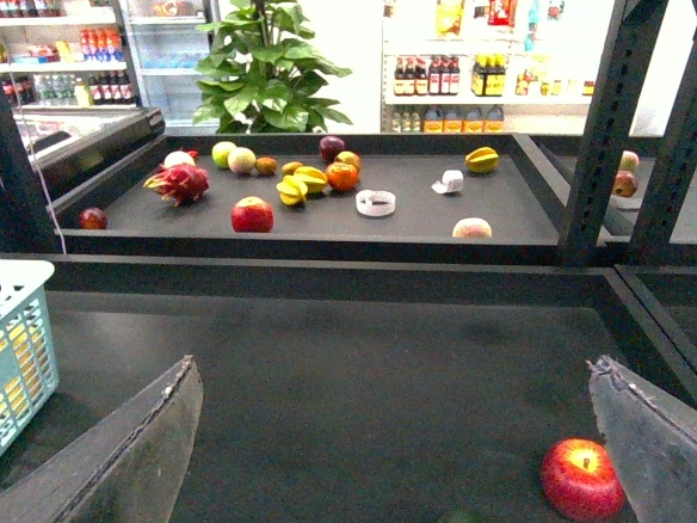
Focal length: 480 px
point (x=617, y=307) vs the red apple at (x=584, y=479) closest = the red apple at (x=584, y=479)
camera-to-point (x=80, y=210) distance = 113 cm
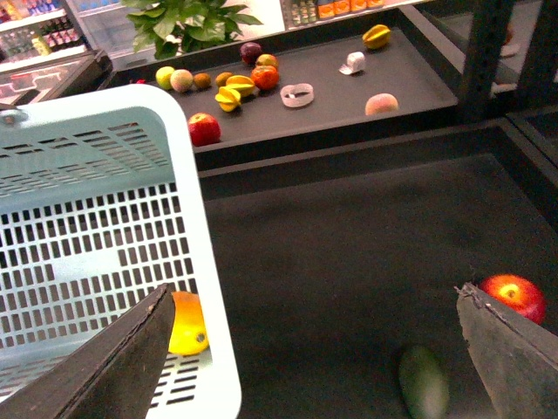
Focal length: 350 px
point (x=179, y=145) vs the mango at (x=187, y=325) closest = point (x=179, y=145)
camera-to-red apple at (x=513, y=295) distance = 46 cm
